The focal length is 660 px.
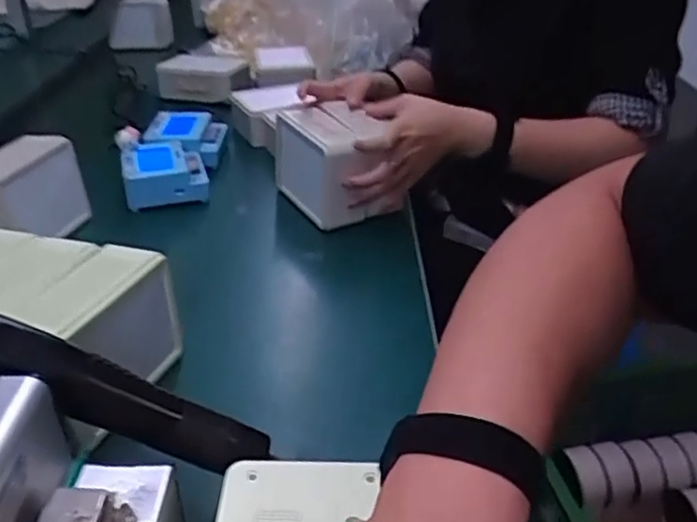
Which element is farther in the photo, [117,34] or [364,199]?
[117,34]

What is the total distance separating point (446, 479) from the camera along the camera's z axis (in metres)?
0.270

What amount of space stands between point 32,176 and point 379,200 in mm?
383

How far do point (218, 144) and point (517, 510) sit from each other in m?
0.726

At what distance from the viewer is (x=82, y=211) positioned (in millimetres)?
746

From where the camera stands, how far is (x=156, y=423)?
39.6 cm

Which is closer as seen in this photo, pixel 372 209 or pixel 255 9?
pixel 372 209

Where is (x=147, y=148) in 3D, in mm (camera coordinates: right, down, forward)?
(-258, -145, 841)

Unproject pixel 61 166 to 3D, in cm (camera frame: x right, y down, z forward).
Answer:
(-32.2, -10.7, 73.0)

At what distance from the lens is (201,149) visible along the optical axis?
0.871 metres

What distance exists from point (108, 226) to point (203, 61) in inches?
19.22

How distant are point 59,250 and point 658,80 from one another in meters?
0.627

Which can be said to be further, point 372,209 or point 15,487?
point 372,209

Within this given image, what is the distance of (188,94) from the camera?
1121mm

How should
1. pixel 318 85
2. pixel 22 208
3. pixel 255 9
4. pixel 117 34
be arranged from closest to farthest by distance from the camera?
pixel 22 208 → pixel 318 85 → pixel 255 9 → pixel 117 34

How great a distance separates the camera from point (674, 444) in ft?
3.462

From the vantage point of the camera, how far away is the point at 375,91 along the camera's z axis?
87.0cm

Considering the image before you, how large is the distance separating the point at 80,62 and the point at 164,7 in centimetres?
56.4

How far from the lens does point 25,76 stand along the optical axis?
105.1 centimetres

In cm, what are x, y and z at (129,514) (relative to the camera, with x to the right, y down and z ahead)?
(-11.0, 12.8, 33.0)

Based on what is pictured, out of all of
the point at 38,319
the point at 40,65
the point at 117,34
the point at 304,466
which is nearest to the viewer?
the point at 304,466

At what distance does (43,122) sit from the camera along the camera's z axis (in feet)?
3.758

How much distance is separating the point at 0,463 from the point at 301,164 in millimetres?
515
